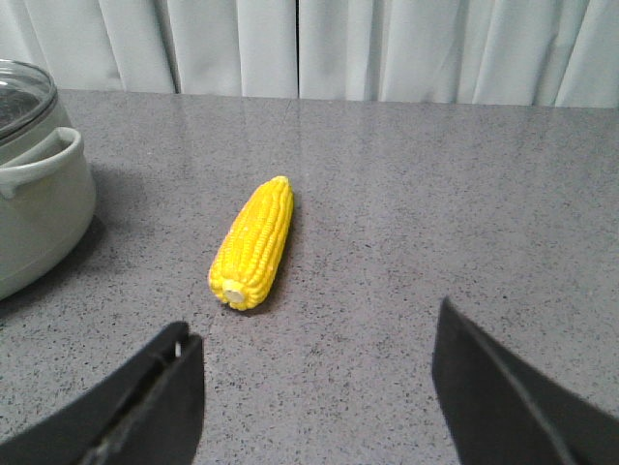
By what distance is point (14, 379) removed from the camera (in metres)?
0.341

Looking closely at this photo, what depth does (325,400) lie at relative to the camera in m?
0.325

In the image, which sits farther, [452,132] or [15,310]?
[452,132]

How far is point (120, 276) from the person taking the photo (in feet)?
1.397

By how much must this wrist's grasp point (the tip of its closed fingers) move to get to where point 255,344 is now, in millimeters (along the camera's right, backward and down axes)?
(-42, -247, 62)

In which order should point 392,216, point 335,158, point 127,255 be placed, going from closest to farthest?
1. point 127,255
2. point 392,216
3. point 335,158

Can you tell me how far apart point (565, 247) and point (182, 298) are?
1.166 feet

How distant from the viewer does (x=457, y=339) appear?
9.9 centimetres

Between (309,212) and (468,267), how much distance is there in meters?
0.169

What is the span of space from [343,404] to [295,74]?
0.543 meters

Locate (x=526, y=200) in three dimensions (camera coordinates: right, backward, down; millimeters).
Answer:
(239, -520, -23)

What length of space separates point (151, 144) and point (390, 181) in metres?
0.316

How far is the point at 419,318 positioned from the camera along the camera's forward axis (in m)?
0.384

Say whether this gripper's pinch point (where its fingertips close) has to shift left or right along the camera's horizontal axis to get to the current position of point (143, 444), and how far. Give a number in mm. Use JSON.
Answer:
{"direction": "left", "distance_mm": 31}

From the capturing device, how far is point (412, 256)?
0.446 metres

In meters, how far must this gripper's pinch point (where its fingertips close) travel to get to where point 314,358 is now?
0.246

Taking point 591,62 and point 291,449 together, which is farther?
point 591,62

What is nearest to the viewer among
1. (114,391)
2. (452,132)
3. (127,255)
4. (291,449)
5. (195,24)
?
(114,391)

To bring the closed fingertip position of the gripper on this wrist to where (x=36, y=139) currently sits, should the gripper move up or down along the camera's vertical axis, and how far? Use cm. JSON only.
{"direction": "up", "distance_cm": 9.4}

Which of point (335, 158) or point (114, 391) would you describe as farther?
point (335, 158)

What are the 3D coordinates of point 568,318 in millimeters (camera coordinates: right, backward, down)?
(209, -383, 77)

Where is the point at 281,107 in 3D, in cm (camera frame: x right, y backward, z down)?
(-3.8, -72.9, -17.4)

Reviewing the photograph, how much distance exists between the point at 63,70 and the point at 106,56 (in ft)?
0.266

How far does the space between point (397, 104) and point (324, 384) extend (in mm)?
510

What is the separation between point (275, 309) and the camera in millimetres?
393

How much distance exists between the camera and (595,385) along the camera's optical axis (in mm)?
334

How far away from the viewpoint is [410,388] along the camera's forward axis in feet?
1.089
